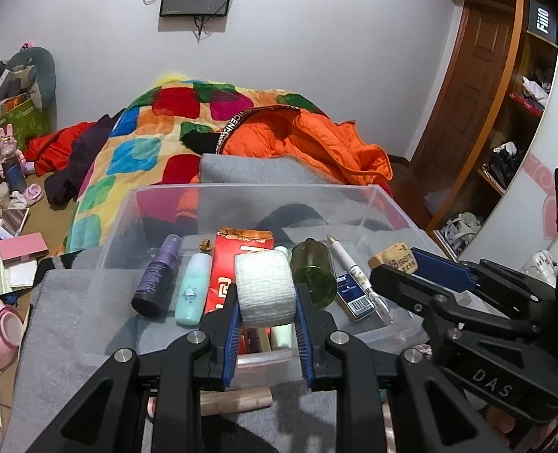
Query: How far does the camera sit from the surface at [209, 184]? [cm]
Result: Depth: 21.0 centimetres.
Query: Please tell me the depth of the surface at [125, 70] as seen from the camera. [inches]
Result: Around 42.5 inches.
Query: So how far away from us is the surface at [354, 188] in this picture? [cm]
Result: Its depth is about 24.8 centimetres.
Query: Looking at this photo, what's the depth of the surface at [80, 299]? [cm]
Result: Looks like 16.0 centimetres.
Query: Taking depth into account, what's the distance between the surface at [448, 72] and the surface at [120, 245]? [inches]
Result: Somewhere around 101.4 inches.
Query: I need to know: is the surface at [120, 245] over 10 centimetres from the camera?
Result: yep
